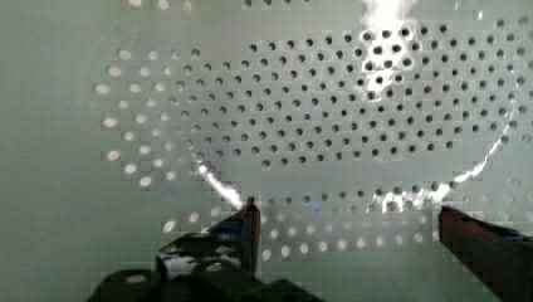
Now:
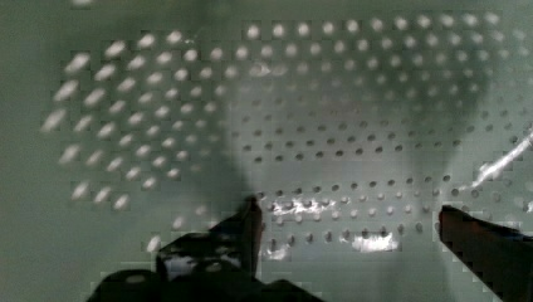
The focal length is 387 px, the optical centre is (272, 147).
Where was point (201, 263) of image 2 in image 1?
on the gripper
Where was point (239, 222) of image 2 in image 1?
on the gripper
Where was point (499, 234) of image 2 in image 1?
on the gripper
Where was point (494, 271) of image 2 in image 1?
on the gripper
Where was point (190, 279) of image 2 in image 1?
on the gripper
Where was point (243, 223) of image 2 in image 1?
on the gripper
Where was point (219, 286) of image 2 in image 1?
on the gripper
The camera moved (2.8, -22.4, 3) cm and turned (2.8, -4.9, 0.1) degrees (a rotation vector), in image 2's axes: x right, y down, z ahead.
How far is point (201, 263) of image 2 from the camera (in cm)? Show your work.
Same point in image 1: it moves with the camera, so can't triangulate
Estimated depth ≈ 10.6 cm
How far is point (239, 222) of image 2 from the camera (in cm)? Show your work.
Same point in image 1: it moves with the camera, so can't triangulate
Estimated depth ≈ 13.8 cm
